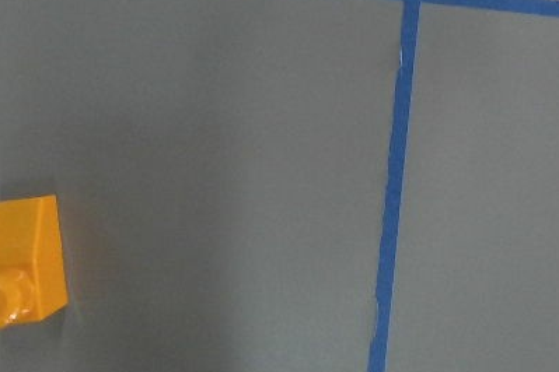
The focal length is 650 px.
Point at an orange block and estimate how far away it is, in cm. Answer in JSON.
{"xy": [18, 288], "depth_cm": 32.3}
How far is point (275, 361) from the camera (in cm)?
37.5
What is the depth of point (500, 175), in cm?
38.5
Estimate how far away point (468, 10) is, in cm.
38.5
